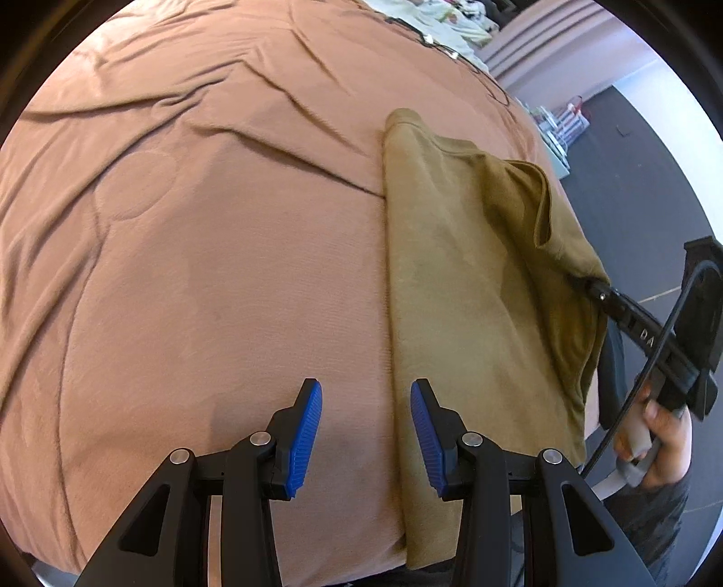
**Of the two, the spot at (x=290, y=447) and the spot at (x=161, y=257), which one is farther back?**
the spot at (x=161, y=257)

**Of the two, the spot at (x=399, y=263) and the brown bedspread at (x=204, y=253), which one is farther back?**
the spot at (x=399, y=263)

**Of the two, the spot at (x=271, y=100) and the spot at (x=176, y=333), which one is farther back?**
the spot at (x=271, y=100)

